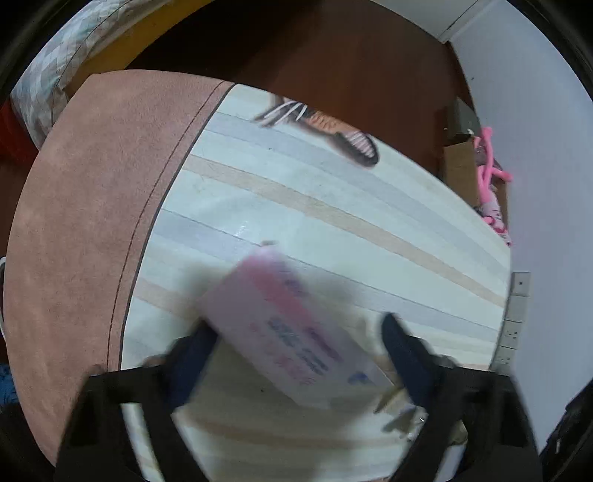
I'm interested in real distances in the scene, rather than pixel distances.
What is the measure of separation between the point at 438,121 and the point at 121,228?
120.7cm

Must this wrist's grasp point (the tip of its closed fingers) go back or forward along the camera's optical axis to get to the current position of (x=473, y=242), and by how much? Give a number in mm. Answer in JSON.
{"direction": "forward", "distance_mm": 42}

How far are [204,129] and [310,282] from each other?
11.6 cm

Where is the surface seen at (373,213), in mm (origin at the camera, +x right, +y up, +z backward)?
(50, 26, -144)

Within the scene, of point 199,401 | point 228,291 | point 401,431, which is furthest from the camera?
point 401,431

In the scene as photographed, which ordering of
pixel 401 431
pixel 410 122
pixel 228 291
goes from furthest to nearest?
pixel 410 122 > pixel 401 431 > pixel 228 291

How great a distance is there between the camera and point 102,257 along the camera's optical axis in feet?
0.327

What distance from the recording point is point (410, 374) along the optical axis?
7.0 cm

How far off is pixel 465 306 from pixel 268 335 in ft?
0.612

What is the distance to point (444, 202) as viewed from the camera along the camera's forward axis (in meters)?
0.164

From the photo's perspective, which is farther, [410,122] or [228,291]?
[410,122]

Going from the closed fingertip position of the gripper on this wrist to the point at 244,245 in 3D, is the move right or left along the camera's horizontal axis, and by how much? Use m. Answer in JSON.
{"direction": "left", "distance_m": 0.029}

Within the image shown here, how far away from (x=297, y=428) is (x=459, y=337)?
0.160 m

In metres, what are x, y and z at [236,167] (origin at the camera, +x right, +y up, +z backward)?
(-0.036, 0.049, -0.124)

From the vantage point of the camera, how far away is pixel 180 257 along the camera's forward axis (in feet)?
0.371

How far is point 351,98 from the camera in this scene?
0.670 m

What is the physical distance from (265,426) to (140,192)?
6.55 inches

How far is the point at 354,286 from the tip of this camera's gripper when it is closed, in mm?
38

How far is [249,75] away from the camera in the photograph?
579 millimetres

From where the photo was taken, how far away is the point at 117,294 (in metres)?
0.101

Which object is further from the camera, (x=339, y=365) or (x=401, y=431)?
(x=401, y=431)

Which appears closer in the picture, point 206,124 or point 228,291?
point 228,291

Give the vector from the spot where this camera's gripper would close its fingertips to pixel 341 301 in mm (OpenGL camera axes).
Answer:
(27, 4, -4)

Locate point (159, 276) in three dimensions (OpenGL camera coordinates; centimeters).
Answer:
(-7.7, -1.3, -10.9)

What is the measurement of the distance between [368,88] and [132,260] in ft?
3.147

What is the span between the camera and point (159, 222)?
0.364 ft

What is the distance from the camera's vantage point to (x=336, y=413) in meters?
0.128
